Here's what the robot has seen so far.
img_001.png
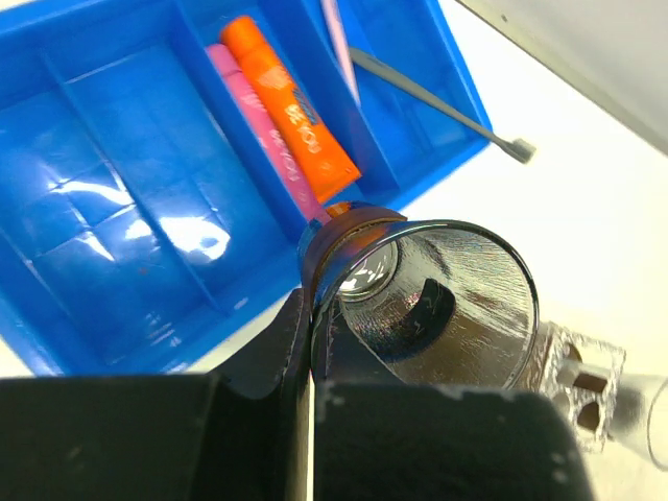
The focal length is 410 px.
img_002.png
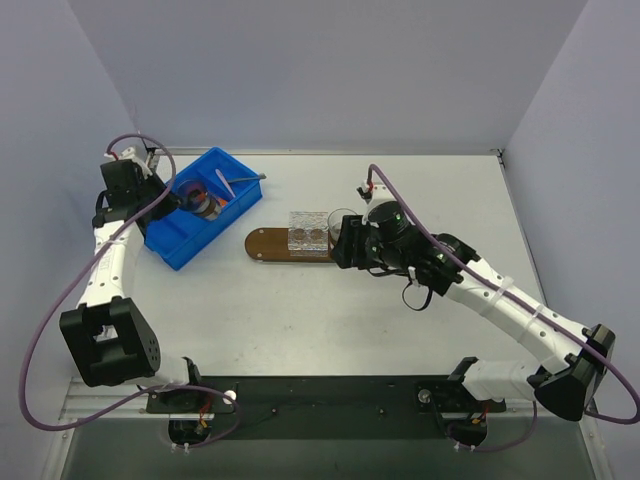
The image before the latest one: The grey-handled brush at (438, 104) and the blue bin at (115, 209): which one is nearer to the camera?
the blue bin
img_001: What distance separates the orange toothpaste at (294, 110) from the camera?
around 31.7 centimeters
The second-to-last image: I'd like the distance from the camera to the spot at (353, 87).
around 35.0 centimeters
